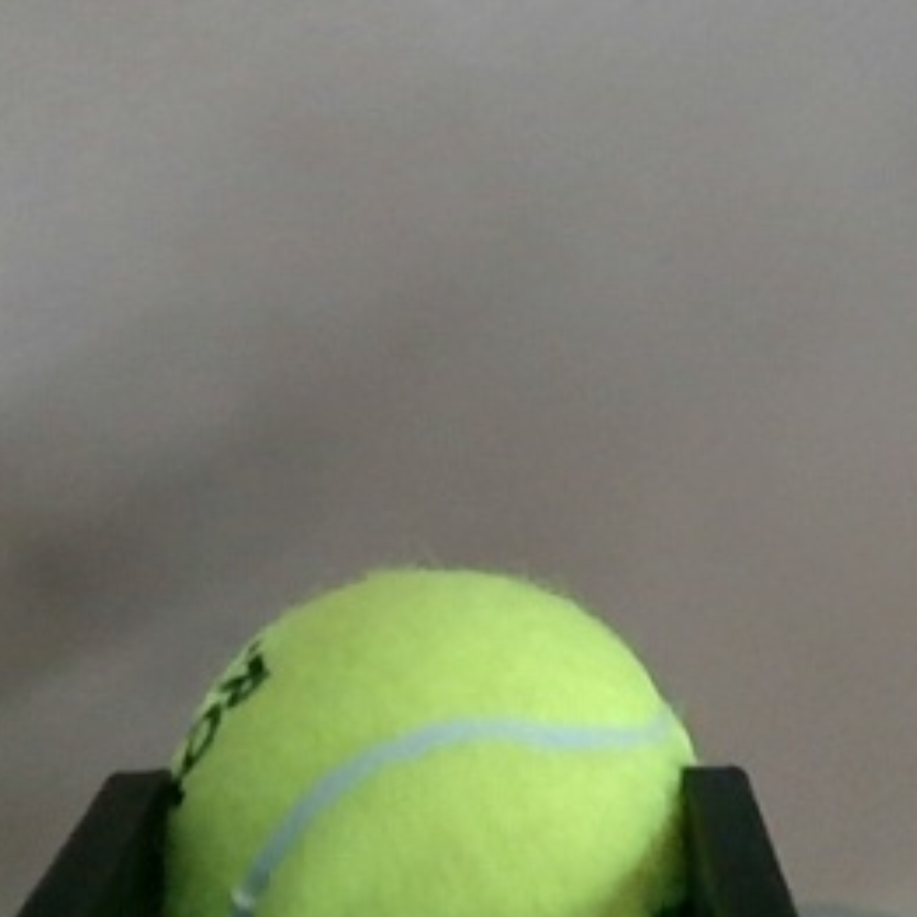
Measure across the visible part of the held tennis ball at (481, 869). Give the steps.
Real size ≈ 5.4 cm
Edges: (166, 869), (680, 869)
Apparent size = 680 - 166 = 514 px
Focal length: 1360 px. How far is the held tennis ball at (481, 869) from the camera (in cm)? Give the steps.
Distance = focal length · real size / apparent size = 1360 · 5.4 / 514 = 14.3 cm
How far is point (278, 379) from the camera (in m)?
0.397
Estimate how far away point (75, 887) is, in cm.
12.9
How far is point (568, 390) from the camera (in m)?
0.398
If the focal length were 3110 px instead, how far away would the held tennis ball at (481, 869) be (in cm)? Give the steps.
Distance = focal length · real size / apparent size = 3110 · 5.4 / 514 = 32.7 cm
